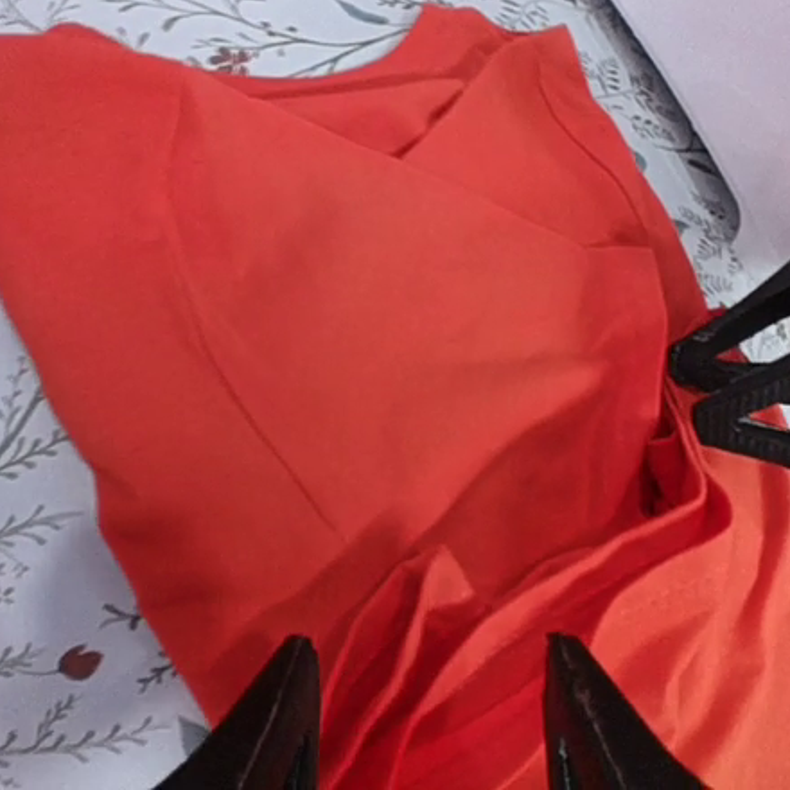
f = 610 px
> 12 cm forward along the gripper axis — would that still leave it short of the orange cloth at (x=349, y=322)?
no
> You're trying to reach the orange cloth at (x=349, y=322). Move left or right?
left
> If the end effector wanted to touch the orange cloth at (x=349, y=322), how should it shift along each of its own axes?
2.2 cm left, 2.5 cm up and 8.7 cm forward
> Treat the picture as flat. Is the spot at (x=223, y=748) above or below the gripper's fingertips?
below
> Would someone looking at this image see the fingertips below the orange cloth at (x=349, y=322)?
yes
